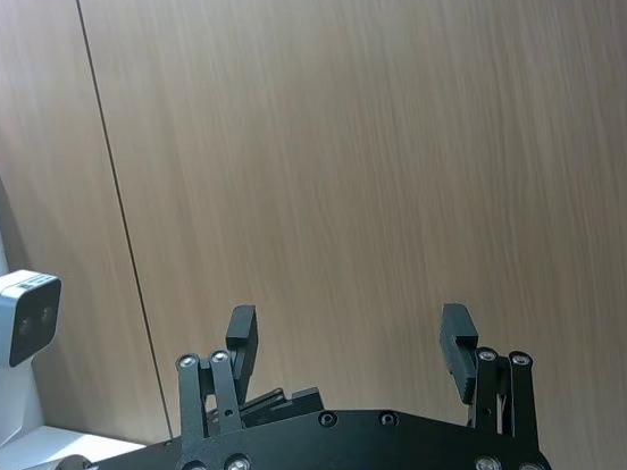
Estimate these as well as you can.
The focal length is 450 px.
pixel <167, 263>/pixel <625, 103> closer to camera ... Pixel <625, 103>
pixel <401, 133> camera distance ... 0.43 m
which farther pixel <624, 325> or pixel <8, 63> ... Pixel <8, 63>
straight-line distance pixel <0, 259> to pixel <624, 325> ... 0.99 m
pixel <8, 63>–pixel <203, 213> distance ... 0.47 m
distance pixel <167, 263> to pixel <625, 103> ... 0.55 m
